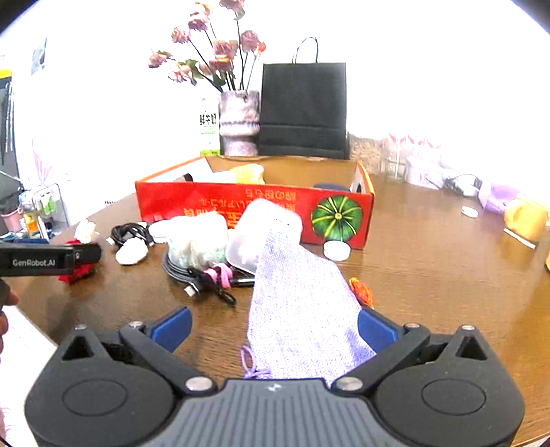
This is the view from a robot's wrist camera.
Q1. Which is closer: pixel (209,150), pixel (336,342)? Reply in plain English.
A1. Pixel (336,342) is the nearer one.

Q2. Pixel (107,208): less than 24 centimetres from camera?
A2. no

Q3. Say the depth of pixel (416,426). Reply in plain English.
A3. That's 3.7 centimetres.

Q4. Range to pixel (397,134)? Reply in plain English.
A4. 63.9 centimetres, roughly.

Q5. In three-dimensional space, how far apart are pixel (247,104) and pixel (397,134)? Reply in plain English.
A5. That's roughly 45.8 centimetres.

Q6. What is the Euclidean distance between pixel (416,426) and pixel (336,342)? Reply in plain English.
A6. They're about 13.1 centimetres apart.

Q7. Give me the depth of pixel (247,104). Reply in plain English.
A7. Estimated at 67.9 centimetres.

